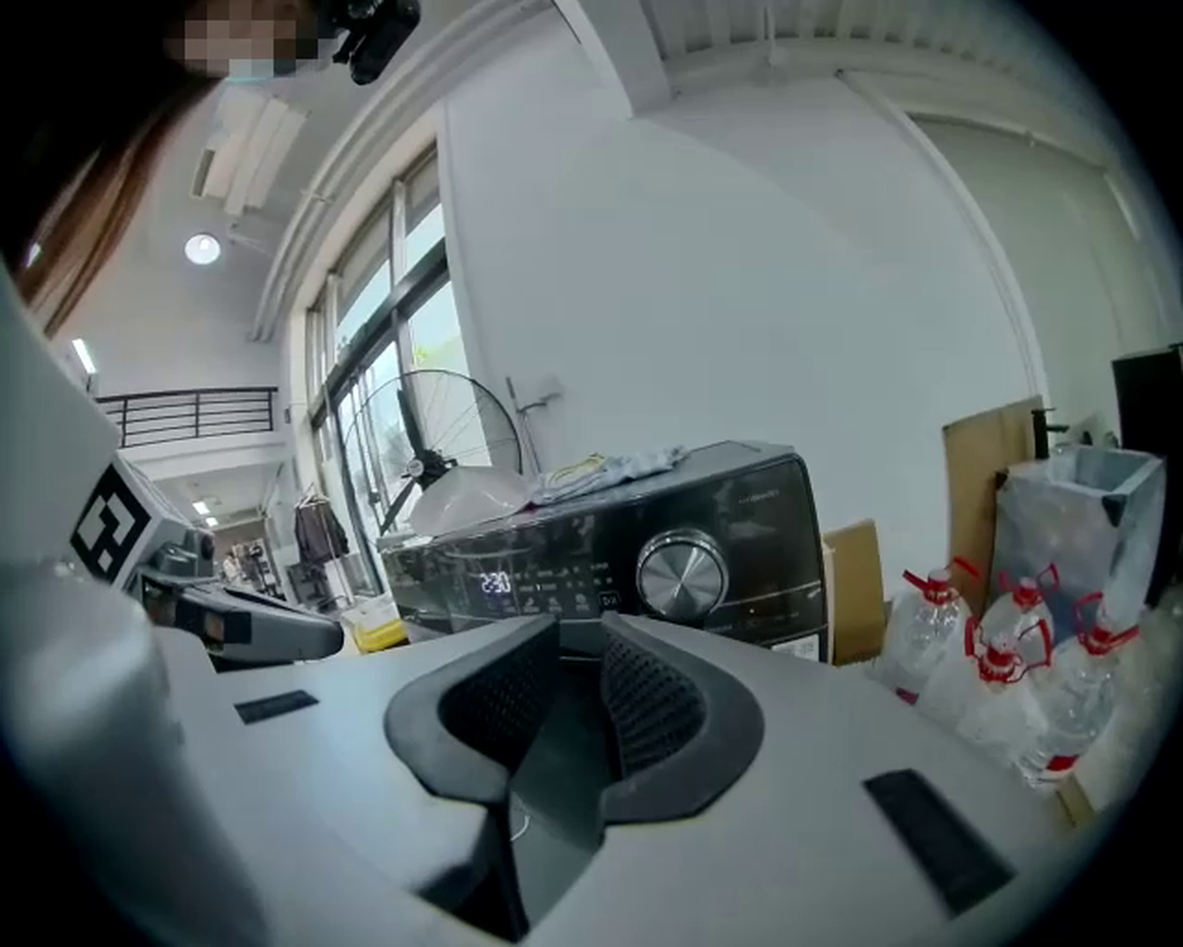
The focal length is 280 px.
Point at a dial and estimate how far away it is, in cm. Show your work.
Location: (681, 574)
Edges: (636, 576), (727, 576)
Span in the image = 727 - 636 = 91 px
Actual span ≈ 6.5 cm
Distance = focal length · actual span / span in the image = 280 · 6.5 / 91 = 20.0 cm
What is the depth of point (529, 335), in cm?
105.4
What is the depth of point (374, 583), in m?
2.391
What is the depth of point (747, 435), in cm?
81.8
